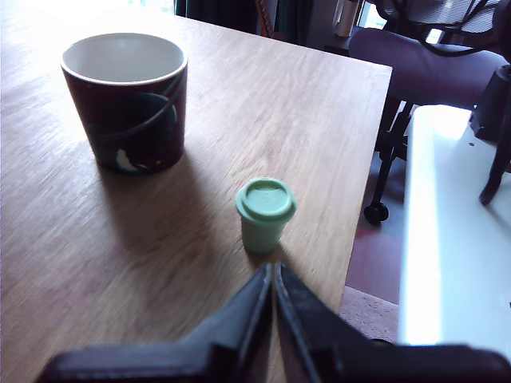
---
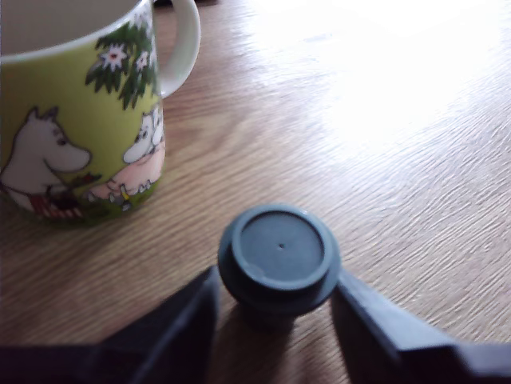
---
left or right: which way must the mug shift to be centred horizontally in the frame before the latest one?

Right

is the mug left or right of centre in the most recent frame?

Left

